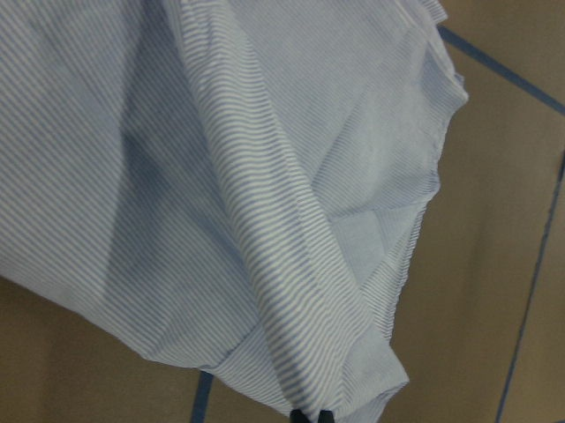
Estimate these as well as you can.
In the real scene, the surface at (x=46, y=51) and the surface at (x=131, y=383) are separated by 18 cm, point to point.
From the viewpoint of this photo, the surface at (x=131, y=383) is 24 cm away.
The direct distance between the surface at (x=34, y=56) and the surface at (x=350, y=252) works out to 22 cm.
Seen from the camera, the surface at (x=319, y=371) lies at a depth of 16 cm.
